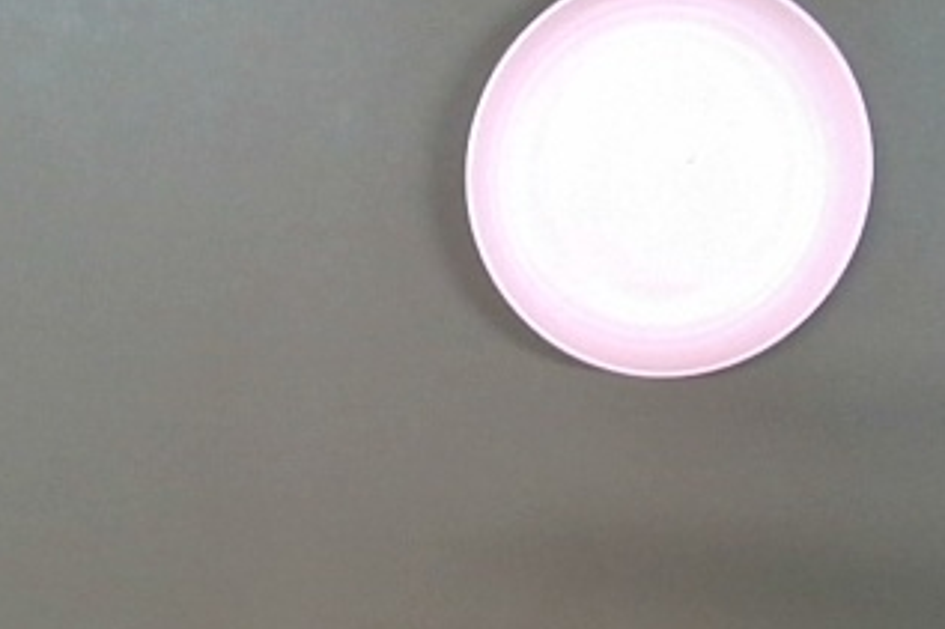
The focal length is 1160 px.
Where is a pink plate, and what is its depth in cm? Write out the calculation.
Location: (672, 150)
Opposite edges: (469, 169), (871, 169)
Apparent span = 871 - 469 = 402 px
Physical span ~ 19.6 cm
Depth = focal length * physical span / apparent span = 1160 * 19.6 / 402 = 56.6 cm
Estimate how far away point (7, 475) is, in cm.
63.0
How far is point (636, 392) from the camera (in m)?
0.61
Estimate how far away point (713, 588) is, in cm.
63.6
